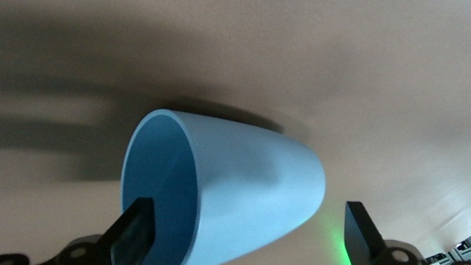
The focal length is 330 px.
Do we move right or left to line up with the light blue cup at pixel (219,196)?
Answer: Left.
